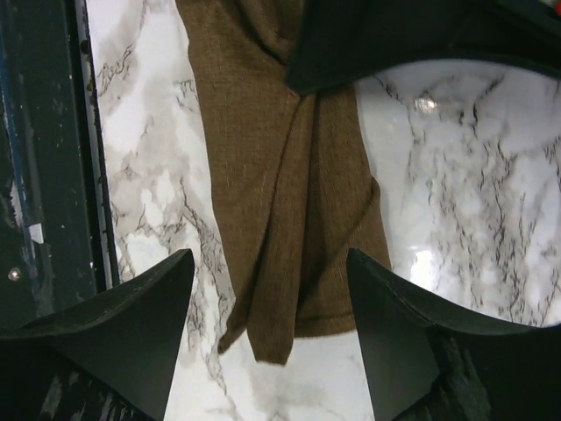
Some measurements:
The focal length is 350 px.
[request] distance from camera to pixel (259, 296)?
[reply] About 18.7 centimeters
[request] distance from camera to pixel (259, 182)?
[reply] About 19.0 centimeters
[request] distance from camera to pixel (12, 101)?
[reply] About 25.3 centimeters
